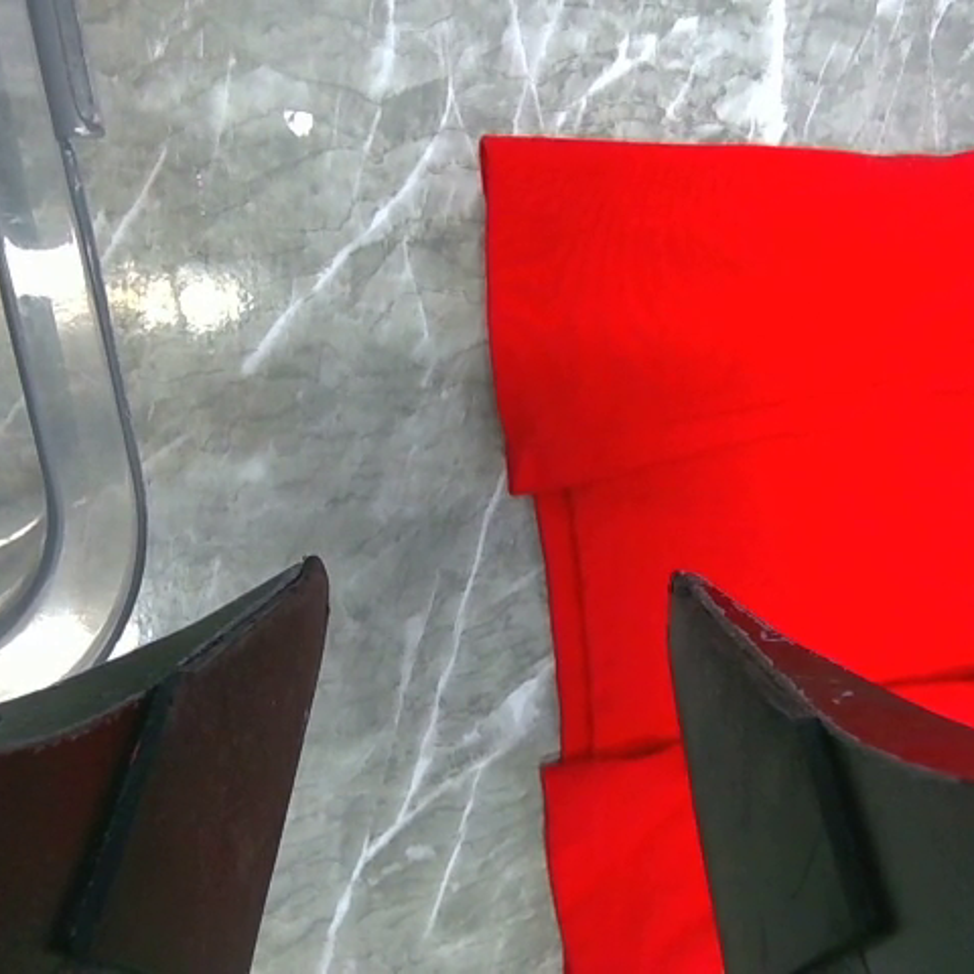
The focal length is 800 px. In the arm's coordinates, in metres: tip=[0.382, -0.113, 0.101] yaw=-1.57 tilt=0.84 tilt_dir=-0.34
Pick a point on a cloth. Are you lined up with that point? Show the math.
Cloth: pixel (861, 390)
Going straight down, the gripper lands at: (402, 521)
Error right in the image ≈ 0.158 m
Error up in the image ≈ 0.041 m
Image right, in the arm's axes = (cos(yaw), sin(yaw)) = (cos(-1.57), sin(-1.57)) = (0.001, -1.000)
Image up, in the arm's axes = (-sin(yaw), cos(yaw)) = (1.000, 0.001)
Move = error right × image right + error up × image up = 0.158 × (0.001, -1.000) + 0.041 × (1.000, 0.001) = (0.041, -0.158) m
Goal = tip + move = (0.382, -0.113) + (0.041, -0.158) = (0.423, -0.271) m
Length of the move = √(0.041² + (-0.158)²) = 0.163 m
Lined up (within 0.02 m)? 0.163 ≥ 0.02, so no
